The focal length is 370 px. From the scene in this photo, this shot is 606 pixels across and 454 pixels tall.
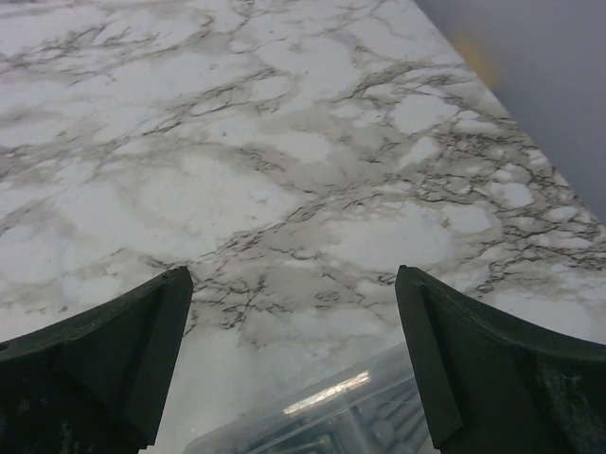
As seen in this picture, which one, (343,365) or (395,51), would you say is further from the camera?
(395,51)

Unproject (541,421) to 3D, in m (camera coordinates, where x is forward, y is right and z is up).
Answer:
(0.061, 0.039, -0.032)

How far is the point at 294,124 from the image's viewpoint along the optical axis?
0.949ft

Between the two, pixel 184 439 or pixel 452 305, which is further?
pixel 184 439

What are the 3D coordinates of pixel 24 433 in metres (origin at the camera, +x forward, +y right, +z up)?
(0.065, -0.050, -0.036)

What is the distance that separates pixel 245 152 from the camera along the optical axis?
273 mm

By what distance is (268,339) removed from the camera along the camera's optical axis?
0.666 ft

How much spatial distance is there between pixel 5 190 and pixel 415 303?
0.911 ft

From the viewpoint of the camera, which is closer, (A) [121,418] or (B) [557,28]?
(A) [121,418]

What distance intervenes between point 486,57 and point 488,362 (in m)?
0.356

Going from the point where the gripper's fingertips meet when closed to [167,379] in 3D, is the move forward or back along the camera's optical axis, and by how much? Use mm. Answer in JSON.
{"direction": "back", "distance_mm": 23}

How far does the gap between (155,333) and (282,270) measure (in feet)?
0.371

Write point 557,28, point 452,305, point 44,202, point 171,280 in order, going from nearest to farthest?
point 452,305, point 171,280, point 44,202, point 557,28

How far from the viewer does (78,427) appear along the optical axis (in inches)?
3.07

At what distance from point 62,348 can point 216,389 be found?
0.128 m

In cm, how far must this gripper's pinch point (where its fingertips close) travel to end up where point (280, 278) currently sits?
7.4

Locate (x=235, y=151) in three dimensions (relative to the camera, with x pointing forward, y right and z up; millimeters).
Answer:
(273, -52, 57)

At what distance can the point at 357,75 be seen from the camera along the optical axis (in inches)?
12.69

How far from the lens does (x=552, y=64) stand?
28.6 cm

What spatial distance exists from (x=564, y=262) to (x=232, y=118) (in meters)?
0.253

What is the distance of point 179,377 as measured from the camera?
0.628 ft

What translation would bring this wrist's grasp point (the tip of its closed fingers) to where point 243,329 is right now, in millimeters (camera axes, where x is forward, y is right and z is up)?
(56, -29, -36)

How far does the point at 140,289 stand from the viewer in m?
0.118

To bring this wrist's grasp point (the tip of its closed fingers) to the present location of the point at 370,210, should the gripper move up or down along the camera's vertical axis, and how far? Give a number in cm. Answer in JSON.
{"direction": "up", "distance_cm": 3.2}

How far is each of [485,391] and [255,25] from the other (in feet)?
1.236

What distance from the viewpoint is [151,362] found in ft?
0.372

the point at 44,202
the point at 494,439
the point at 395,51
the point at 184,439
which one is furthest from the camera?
the point at 395,51
